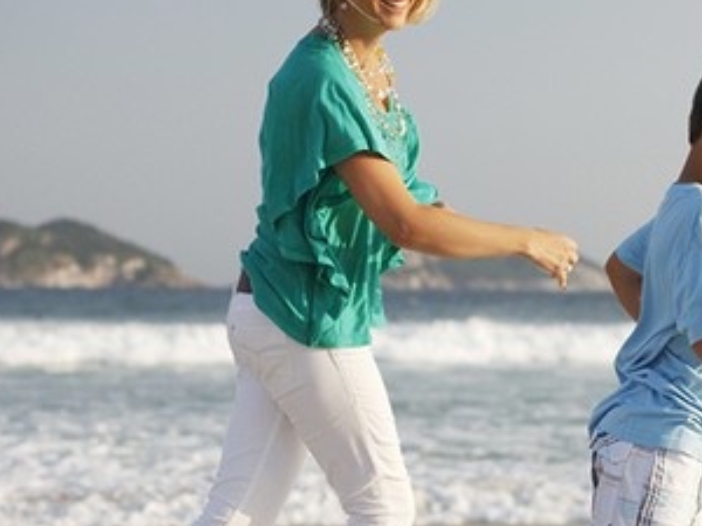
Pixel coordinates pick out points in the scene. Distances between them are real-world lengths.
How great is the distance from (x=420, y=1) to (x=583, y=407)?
426 inches

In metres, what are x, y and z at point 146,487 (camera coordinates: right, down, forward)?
(-1.12, 1.23, 8.49)

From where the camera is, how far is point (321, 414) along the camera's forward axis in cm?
322

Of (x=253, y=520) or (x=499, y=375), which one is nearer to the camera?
(x=253, y=520)

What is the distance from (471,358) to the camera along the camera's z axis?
22.4 m

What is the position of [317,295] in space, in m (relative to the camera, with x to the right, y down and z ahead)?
(-0.07, 0.07, 3.18)

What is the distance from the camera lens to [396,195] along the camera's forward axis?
3003 mm

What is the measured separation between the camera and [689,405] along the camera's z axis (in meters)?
2.76

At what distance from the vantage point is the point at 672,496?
2.73 meters

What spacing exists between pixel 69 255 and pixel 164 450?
55400mm

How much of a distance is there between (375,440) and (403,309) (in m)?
44.2

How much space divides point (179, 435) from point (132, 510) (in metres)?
3.29

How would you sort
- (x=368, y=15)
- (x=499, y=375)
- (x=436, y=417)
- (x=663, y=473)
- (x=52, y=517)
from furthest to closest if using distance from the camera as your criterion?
(x=499, y=375) > (x=436, y=417) > (x=52, y=517) > (x=368, y=15) > (x=663, y=473)

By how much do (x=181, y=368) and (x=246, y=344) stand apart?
16565mm

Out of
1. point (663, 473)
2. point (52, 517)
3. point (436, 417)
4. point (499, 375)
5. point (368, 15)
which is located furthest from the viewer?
point (499, 375)

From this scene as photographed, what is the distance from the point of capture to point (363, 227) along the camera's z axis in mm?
3201

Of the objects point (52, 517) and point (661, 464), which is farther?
point (52, 517)

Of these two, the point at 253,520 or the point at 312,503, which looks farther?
the point at 312,503

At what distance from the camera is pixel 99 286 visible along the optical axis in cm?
6055

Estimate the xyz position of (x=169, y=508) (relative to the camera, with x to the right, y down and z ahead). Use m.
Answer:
(-0.92, 1.25, 7.90)

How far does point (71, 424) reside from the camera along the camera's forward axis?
11.9m

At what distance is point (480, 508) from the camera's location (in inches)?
312

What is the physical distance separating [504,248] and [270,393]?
2.18 feet
